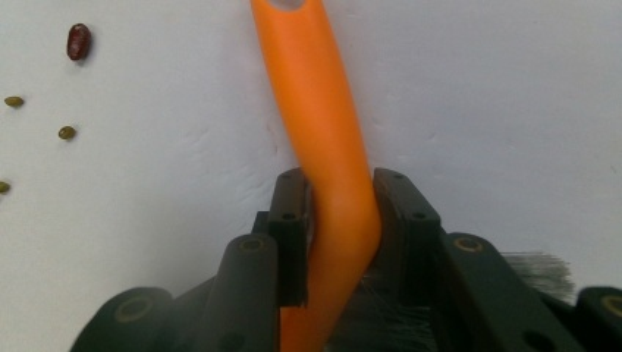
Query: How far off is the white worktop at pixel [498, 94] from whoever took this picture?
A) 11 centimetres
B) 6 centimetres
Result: A) 11 centimetres
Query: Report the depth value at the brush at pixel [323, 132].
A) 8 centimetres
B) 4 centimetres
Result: A) 8 centimetres
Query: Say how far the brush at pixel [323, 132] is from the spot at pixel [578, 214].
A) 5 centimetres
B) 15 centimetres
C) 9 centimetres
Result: C) 9 centimetres
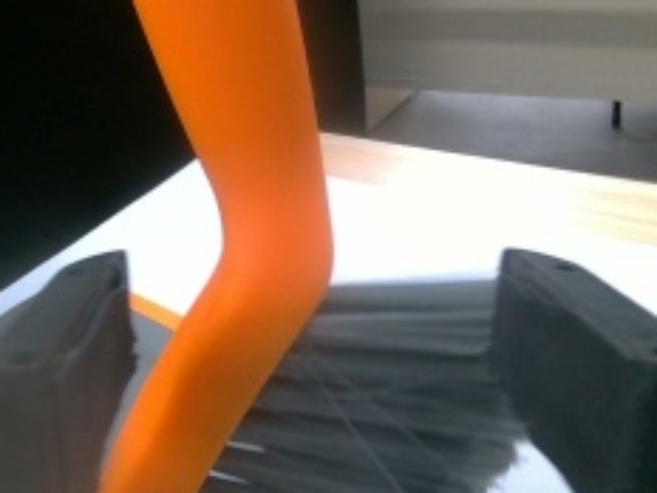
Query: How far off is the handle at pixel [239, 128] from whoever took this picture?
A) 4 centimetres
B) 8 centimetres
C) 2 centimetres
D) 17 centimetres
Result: B) 8 centimetres
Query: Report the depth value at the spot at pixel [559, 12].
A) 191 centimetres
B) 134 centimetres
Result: B) 134 centimetres
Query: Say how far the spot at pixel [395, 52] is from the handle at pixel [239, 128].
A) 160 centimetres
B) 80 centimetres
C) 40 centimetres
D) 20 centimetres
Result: A) 160 centimetres
